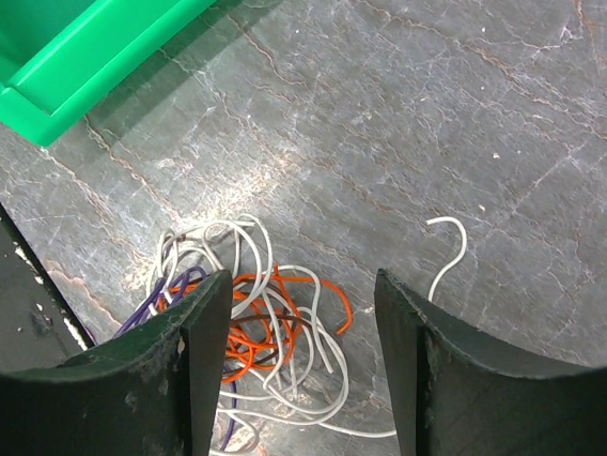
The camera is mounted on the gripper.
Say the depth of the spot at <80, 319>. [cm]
Approximately 21.5 centimetres
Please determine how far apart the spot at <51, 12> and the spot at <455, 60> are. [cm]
Approximately 21.2 centimetres
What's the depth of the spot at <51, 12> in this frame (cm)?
Approximately 22.2 centimetres
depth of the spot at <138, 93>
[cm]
Approximately 21.8 centimetres
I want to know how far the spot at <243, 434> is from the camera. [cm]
Approximately 20.4 centimetres
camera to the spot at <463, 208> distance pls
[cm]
Approximately 19.9 centimetres
